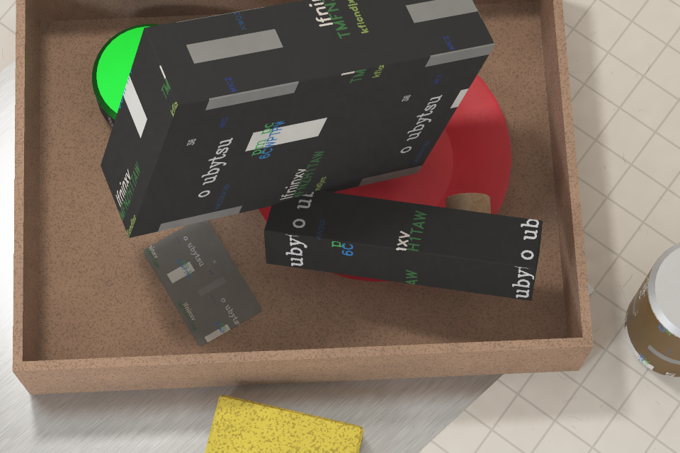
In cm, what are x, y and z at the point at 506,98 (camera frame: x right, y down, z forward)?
(12.7, -9.8, 137.0)

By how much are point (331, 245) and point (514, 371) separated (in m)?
0.171

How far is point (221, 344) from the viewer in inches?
51.59

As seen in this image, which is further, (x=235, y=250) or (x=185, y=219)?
(x=235, y=250)

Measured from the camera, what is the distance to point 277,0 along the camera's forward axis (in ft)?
4.492

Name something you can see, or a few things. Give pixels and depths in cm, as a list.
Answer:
- box (285, 104): 113.9 cm

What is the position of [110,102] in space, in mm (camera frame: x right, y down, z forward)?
(-170, -92, 1329)

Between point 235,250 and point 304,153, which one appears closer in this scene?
point 304,153

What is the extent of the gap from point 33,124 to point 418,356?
0.338 metres

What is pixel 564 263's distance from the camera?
4.301 feet

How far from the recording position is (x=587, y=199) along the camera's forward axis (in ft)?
4.426

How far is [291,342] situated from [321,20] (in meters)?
0.272

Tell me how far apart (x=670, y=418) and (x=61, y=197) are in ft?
1.569

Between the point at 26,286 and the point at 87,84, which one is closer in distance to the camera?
the point at 26,286

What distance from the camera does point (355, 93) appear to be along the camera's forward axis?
116.4 cm

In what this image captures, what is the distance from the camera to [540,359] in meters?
1.268

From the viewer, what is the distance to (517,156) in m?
1.355

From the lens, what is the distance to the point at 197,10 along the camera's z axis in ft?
4.527
